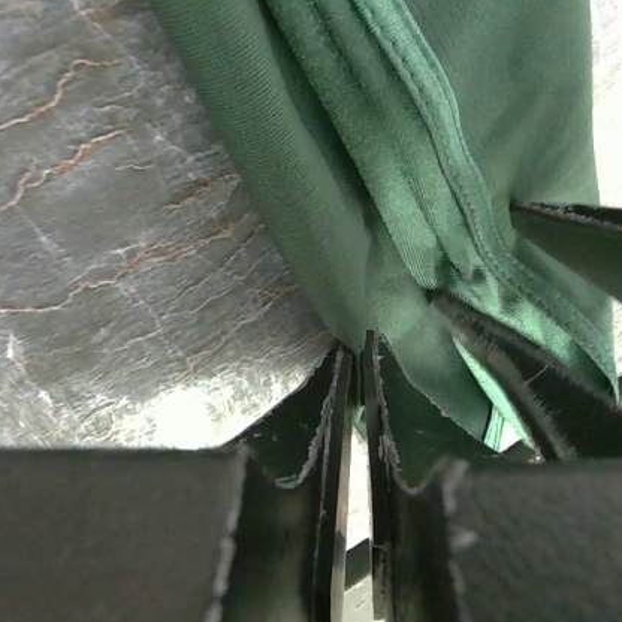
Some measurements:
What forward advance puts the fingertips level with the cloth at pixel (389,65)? 23 mm or so.
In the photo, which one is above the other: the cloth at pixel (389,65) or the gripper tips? The cloth at pixel (389,65) appears above the gripper tips in the photo.
